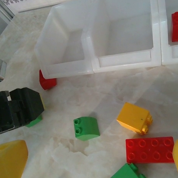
<question>Is the TCP nearer the long red brick located at x=150, y=150 or the green curved brick located at x=87, y=128?</question>
<answer>The long red brick.</answer>
<question>how far to the yellow brick located at x=135, y=118 from the fingertips</question>
<answer>0.131 meters.</answer>
